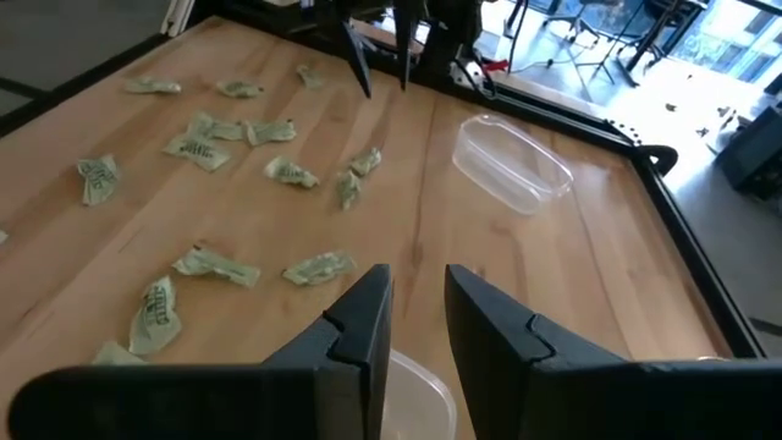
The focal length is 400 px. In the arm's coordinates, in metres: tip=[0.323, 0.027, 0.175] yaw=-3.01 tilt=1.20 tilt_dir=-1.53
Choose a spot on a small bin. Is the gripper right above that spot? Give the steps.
Small bin: pixel (504, 159)
Spot straight below the gripper: below the picture
Offset right in the picture ~ 0.172 m
Offset up in the picture ~ 0.347 m
Picture right, in the arm's axes = (cos(yaw), sin(yaw)) = (cos(-3.01), sin(-3.01)) = (-0.991, -0.131)
Picture up, in the arm's axes = (-sin(yaw), cos(yaw)) = (0.131, -0.991)
Move = offset right * picture right + offset up * picture up = 0.172 * (-0.991, -0.131) + 0.347 * (0.131, -0.991) = (-0.125, -0.366) m
Target = tip + move = (0.323, 0.027) + (-0.125, -0.366) = (0.198, -0.339) m
Distance to move = sqrt((-0.125)**2 + (-0.366)**2) = 0.387 m
Lined up (within 0.02 m)? 0.387 >= 0.02, so no
